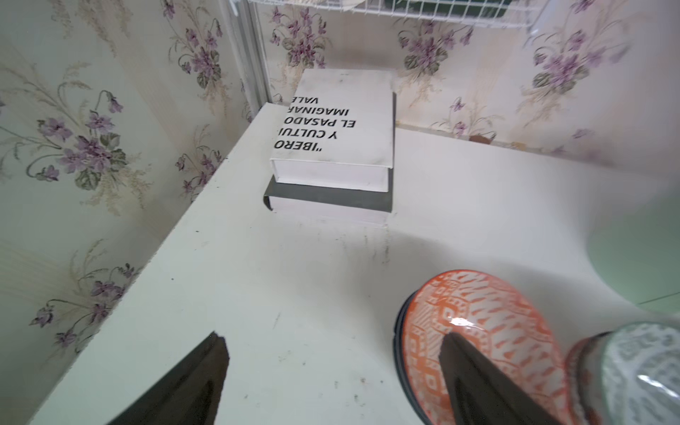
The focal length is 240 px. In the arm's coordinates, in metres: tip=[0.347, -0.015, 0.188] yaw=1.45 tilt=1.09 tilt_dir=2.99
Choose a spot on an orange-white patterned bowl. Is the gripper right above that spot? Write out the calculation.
Orange-white patterned bowl: pixel (489, 332)
Going straight down, the gripper lands at: (328, 373)
Offset right in the picture ≈ 0.146 m
Offset up in the picture ≈ 0.027 m
Picture right, in the arm's axes = (cos(yaw), sin(yaw)) = (cos(1.45), sin(1.45)) = (0.121, 0.993)
Picture up, in the arm's axes = (-sin(yaw), cos(yaw)) = (-0.993, 0.121)
Move = offset right * picture right + offset up * picture up = 0.146 * (0.121, 0.993) + 0.027 * (-0.993, 0.121) = (-0.009, 0.148) m
Target = tip + move = (0.347, -0.015) + (-0.009, 0.148) = (0.338, 0.133) m
Distance to move = sqrt((-0.009)^2 + 0.148^2) = 0.148 m
Lined up (within 0.02 m)? 0.148 >= 0.02, so no
